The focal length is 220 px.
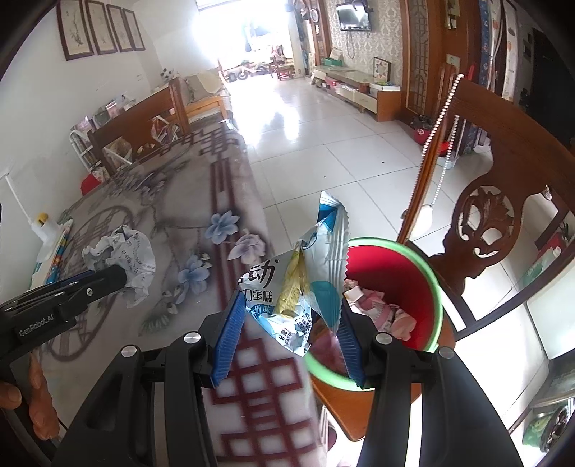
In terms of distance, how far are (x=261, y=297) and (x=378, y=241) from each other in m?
0.29

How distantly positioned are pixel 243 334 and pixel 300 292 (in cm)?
15.1

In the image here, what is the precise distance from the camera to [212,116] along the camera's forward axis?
1785mm

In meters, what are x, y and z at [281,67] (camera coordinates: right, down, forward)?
(-0.145, -3.786, 3.696)

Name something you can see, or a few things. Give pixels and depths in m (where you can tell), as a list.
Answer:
- bottle (47,234)
- paper ball (122,255): 0.137 m
- carved wooden chair (492,223)

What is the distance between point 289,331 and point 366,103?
2.68 m

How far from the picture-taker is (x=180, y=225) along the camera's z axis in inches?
14.01

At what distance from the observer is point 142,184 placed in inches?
19.48

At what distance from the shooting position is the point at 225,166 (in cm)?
44.4

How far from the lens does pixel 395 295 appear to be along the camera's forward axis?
1.275 ft

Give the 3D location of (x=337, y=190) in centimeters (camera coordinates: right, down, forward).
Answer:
(33.7, -34.7, 143.4)

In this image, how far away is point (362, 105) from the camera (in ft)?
6.98

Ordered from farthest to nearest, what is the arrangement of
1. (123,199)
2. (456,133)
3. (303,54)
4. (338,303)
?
(303,54) > (456,133) > (123,199) > (338,303)

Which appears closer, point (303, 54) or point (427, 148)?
point (427, 148)

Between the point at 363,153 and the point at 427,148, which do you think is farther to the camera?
the point at 363,153

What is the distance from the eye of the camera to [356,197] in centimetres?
137.2

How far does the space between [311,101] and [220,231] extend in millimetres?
3048

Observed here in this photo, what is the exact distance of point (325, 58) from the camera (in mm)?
2727
